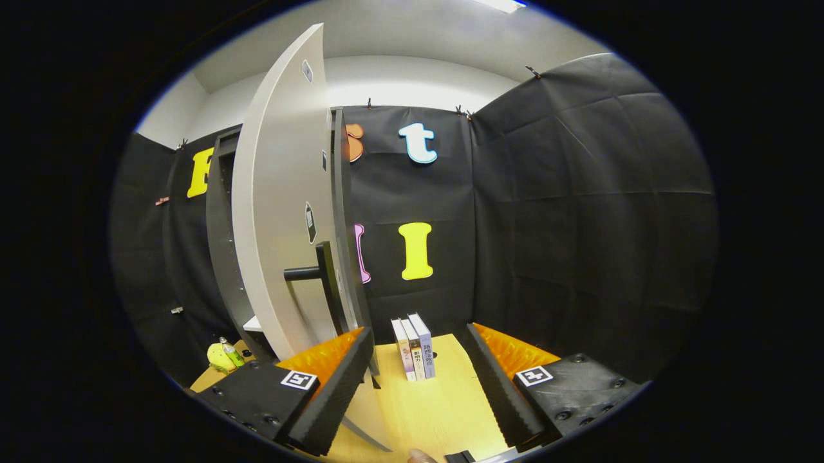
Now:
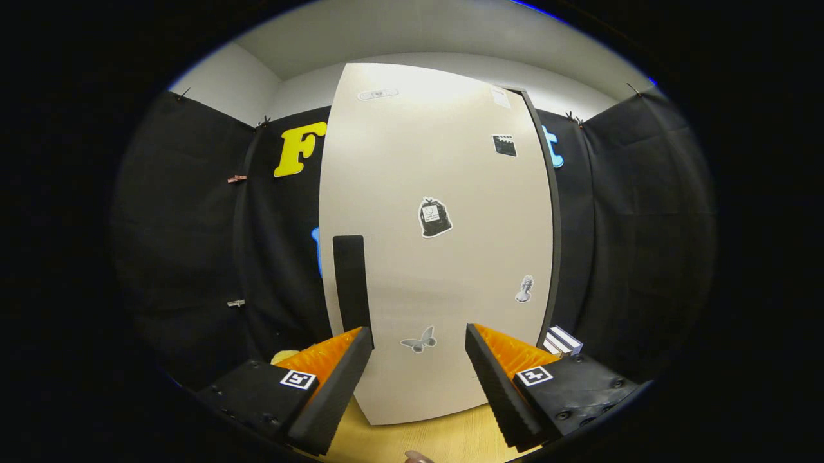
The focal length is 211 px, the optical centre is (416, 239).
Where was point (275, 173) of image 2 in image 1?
[188, 194]
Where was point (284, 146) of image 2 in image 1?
[194, 168]
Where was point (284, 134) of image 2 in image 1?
[195, 156]
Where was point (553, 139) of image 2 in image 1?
[430, 135]
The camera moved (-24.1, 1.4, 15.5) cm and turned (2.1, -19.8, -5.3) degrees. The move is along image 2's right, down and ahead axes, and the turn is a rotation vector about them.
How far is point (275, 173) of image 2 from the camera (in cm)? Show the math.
Same point in image 1: (188, 194)
Lens distortion: too large to triangulate
Depth by eye ~ 81.0 cm
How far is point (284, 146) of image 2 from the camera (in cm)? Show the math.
Same point in image 1: (194, 168)
Lens distortion: too large to triangulate
Depth by eye ~ 81.3 cm
